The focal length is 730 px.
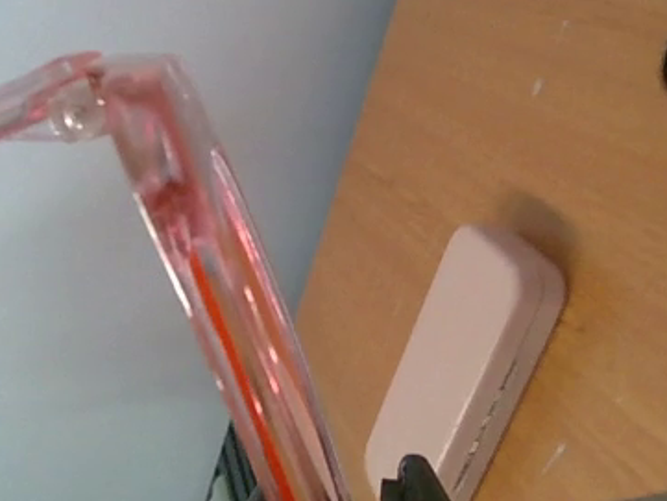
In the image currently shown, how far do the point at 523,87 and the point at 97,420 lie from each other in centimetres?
55.1

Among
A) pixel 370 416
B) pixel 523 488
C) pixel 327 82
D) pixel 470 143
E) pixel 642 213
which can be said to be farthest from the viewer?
pixel 327 82

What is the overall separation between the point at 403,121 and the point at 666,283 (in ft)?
0.888

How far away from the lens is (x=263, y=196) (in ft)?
2.254

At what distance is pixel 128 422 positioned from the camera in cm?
74.6

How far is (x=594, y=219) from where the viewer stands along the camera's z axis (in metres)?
0.324

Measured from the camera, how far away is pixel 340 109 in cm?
67.3

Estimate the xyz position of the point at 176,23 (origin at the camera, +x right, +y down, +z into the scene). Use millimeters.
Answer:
(-131, -190, 601)

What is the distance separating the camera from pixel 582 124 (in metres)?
0.340

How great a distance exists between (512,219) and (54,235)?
431 millimetres

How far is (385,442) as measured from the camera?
405 millimetres

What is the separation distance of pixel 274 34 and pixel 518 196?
0.333 metres

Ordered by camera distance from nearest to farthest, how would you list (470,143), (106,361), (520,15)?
(520,15), (470,143), (106,361)

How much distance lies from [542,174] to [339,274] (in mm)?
246

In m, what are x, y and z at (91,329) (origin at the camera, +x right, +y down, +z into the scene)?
(-0.230, 0.075, 0.691)

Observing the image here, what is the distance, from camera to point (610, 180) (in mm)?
318

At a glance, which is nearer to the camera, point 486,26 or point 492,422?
point 492,422

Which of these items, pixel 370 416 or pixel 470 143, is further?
pixel 370 416

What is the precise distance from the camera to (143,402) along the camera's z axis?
741mm

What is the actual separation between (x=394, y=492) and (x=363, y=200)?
483 mm

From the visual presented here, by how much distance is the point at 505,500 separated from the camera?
0.350 meters

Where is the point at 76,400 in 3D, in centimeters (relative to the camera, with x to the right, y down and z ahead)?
(-25.4, 14.8, 71.7)

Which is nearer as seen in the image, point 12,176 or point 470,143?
point 470,143
